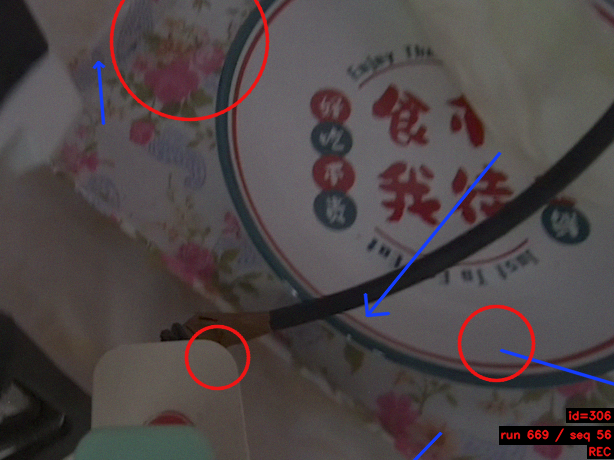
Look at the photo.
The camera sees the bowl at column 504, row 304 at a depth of 24.8 cm.
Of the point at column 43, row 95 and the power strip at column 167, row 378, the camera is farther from the power strip at column 167, row 378.
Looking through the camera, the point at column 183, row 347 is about 18.9 cm away.
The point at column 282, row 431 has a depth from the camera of 21.6 cm.
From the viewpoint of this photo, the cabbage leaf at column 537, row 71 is 25.0 cm away.
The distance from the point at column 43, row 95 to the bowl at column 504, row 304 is 19.5 cm.
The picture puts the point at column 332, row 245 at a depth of 24.1 cm.
